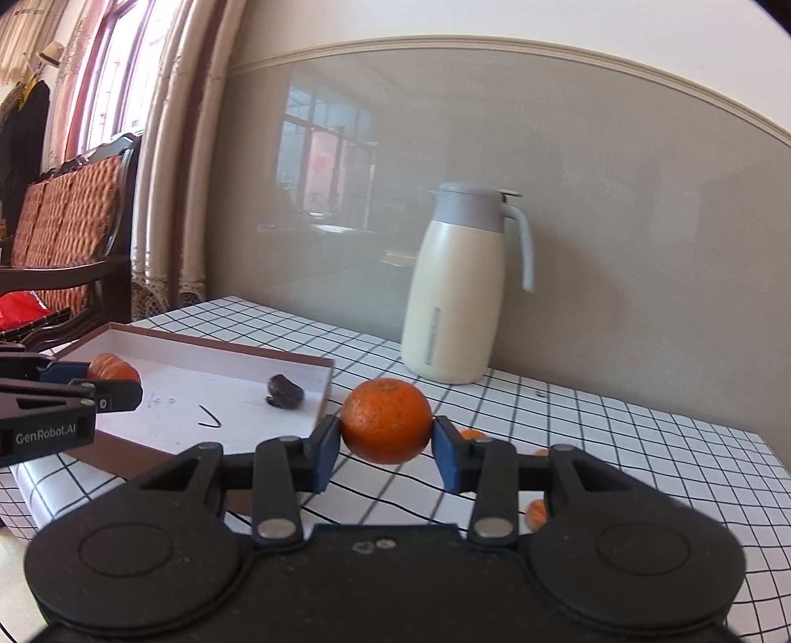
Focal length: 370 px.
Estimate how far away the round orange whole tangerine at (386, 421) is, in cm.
14.5
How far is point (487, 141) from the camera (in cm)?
53.5
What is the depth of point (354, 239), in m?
0.667
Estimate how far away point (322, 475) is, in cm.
10.0
